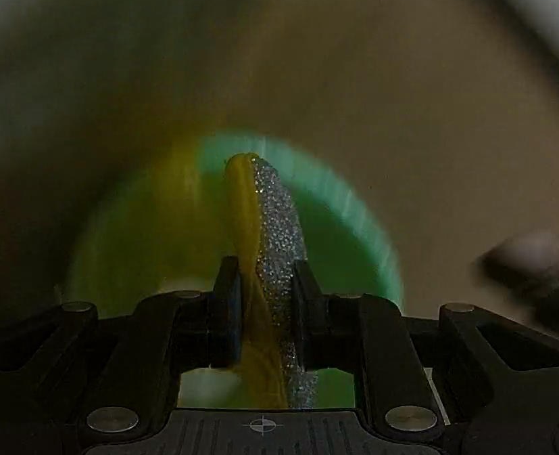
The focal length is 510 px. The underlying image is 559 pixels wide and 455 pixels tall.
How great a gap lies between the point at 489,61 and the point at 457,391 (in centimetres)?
30.0

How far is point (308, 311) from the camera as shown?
0.111 m

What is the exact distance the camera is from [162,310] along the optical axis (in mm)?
96

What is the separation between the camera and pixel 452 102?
13.16 inches

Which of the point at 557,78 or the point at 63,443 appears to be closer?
the point at 63,443

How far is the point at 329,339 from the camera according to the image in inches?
4.14

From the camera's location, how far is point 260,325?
0.125 m

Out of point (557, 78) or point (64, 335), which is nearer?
point (64, 335)

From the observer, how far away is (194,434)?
0.063 m

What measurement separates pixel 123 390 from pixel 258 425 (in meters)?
0.021

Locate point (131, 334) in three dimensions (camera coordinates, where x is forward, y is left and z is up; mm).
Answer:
(87, 26, -20)

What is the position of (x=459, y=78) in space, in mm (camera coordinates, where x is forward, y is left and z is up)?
(331, -129, 102)

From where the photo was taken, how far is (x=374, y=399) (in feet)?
0.230

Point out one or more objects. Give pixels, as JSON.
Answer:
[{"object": "blurred green bin", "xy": [347, 237]}]

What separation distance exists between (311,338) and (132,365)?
4.2 centimetres

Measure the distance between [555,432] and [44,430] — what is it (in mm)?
68

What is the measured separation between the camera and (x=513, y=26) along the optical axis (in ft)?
0.977
